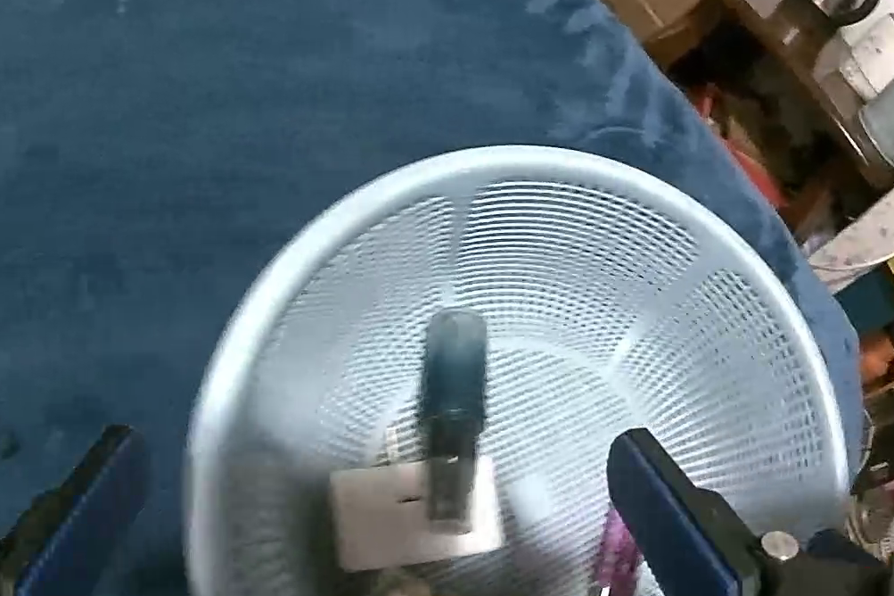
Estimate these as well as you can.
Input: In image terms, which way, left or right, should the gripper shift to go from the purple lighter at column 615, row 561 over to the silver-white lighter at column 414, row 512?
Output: Left
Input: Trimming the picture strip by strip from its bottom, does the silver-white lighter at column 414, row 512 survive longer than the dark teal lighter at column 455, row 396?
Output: No
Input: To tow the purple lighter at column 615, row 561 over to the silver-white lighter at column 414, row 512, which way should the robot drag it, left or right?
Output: Left
